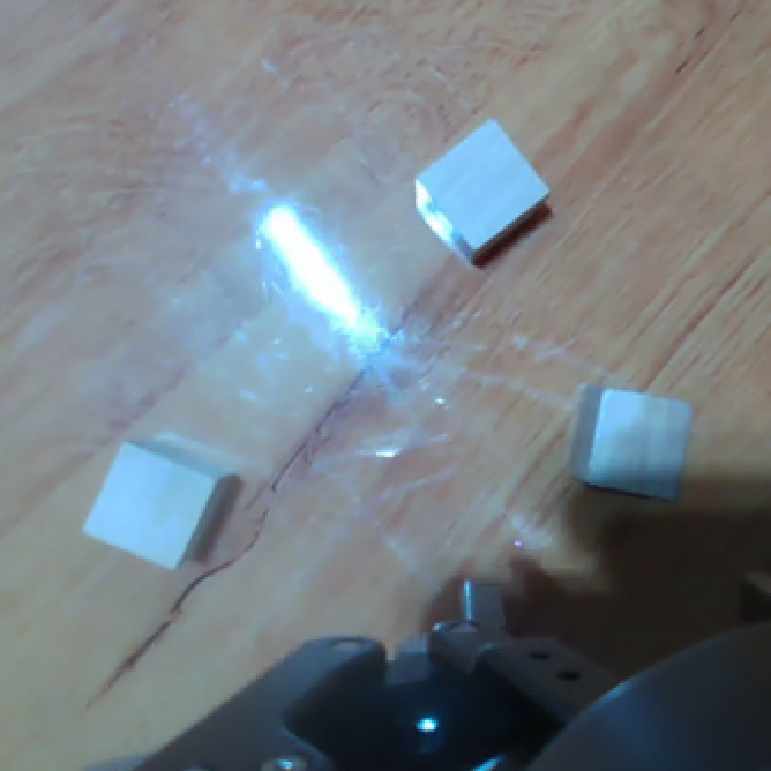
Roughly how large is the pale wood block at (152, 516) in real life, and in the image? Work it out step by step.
Real size ~ 3.3 cm
Opposite edges: (134, 554), (183, 452)
Size in pixels = sqrt((183 - 134)**2 + (554 - 452)**2) = 113 px
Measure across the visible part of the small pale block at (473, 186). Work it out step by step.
Real size ~ 2.9 cm
Opposite edges: (448, 155), (509, 230)
Size in pixels = sqrt((509 - 448)**2 + (230 - 155)**2) = 97 px
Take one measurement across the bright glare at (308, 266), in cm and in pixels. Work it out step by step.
Real size ~ 5.5 cm
Opposite edges: (268, 212), (367, 345)
Size in pixels = sqrt((367 - 268)**2 + (345 - 212)**2) = 166 px
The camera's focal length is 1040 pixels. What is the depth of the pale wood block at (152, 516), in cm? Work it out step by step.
Distance from the camera = focal length * real size / size in pixels = 1040 * 3.3 / 113 = 30.4 cm
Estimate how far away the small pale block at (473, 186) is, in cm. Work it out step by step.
Distance from the camera = focal length * real size / size in pixels = 1040 * 2.9 / 97 = 31.1 cm
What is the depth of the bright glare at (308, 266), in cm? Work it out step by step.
Distance from the camera = focal length * real size / size in pixels = 1040 * 5.5 / 166 = 34.5 cm
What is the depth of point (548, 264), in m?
0.346
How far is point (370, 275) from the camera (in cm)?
34.5
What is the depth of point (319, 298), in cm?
34.4
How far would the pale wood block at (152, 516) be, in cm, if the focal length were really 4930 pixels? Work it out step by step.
Distance from the camera = focal length * real size / size in pixels = 4930 * 3.3 / 113 = 144.0 cm
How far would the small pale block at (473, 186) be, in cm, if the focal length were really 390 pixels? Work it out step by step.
Distance from the camera = focal length * real size / size in pixels = 390 * 2.9 / 97 = 11.7 cm
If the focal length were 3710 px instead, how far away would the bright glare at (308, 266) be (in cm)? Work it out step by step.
Distance from the camera = focal length * real size / size in pixels = 3710 * 5.5 / 166 = 122.9 cm
